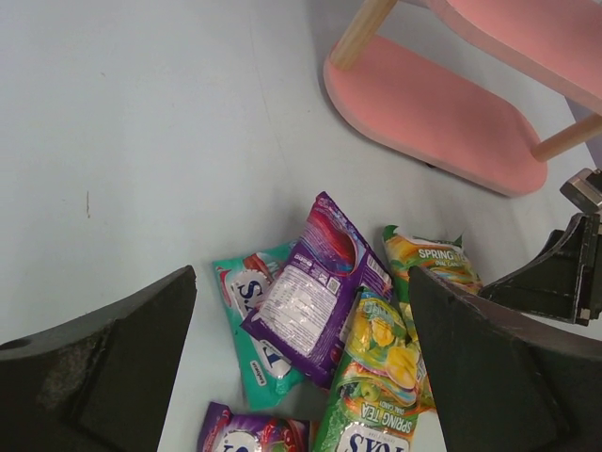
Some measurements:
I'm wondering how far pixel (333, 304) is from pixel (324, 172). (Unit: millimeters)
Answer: The distance is about 174 millimeters.
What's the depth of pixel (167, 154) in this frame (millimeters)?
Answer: 365 millimeters, roughly.
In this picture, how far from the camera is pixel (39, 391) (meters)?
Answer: Around 0.062 meters.
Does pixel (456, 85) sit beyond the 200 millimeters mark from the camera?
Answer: Yes
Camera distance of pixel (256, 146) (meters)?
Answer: Pixel (256, 146) sits about 0.409 meters away.
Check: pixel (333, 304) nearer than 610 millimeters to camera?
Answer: Yes
